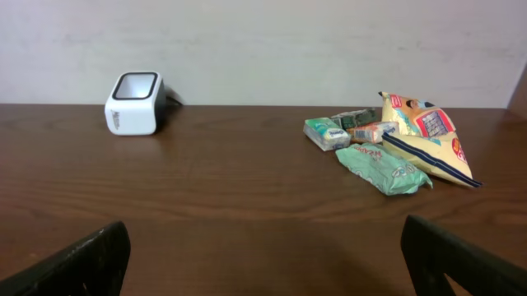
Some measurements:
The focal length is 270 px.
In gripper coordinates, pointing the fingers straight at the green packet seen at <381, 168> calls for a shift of 15.9 cm to the right and 10.2 cm down.
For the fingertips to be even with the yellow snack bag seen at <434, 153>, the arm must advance 24.7 cm.
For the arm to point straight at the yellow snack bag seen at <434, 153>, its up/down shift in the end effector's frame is 8.3 cm down.
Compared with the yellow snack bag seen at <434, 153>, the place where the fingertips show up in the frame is lower.
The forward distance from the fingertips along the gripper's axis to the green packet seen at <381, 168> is 24.1 cm.
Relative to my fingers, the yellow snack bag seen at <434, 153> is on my right.
